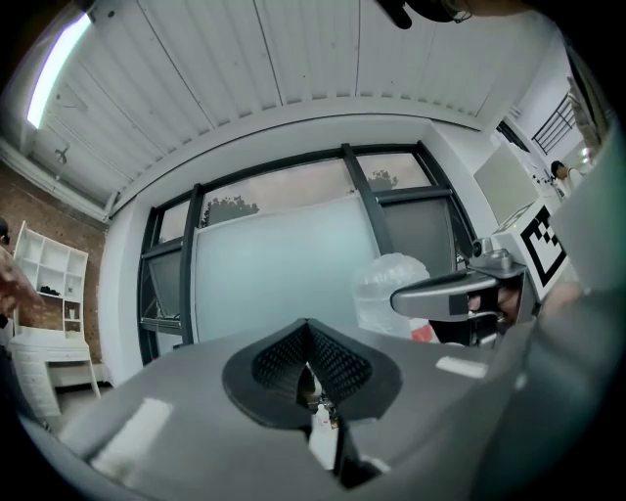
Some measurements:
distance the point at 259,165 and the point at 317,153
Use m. Just about 0.62 m.
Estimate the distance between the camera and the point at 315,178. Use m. Close to 1.34 m.
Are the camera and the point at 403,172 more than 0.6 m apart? Yep
